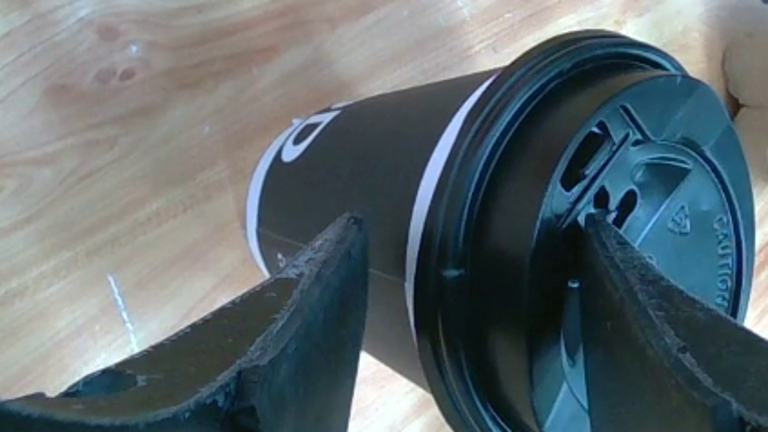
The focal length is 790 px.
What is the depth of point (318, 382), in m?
0.100
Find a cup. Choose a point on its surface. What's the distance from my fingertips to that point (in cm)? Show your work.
Where the fingertips would meet: at (471, 234), depth ≈ 14.9 cm
Cup: at (472, 162), depth ≈ 13.6 cm
Forward = object depth − fingertip depth = 13.6 − 14.9 = -1.3 cm
Right of the fingertips ≈ 0.0 cm
Down from the fingertips ≈ -1.4 cm
Straight-line distance = √(forward² + right² + down²) = √((-1.3)² + 0.0² + (-1.4)²) = 1.9 cm
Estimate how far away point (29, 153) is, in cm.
18.9
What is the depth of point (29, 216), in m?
0.189
